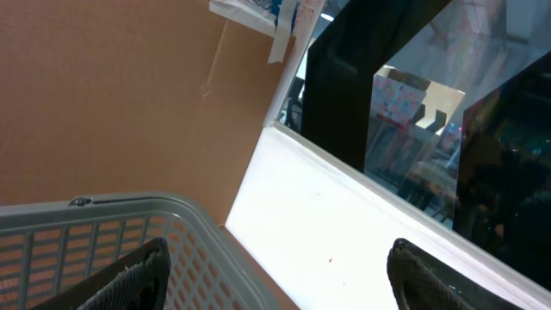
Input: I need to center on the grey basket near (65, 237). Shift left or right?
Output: Left, as far as I can tell.
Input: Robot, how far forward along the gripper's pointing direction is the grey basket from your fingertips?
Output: Estimated 213 mm.
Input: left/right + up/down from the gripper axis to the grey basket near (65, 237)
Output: Shift 283 mm to the left and 189 mm down.
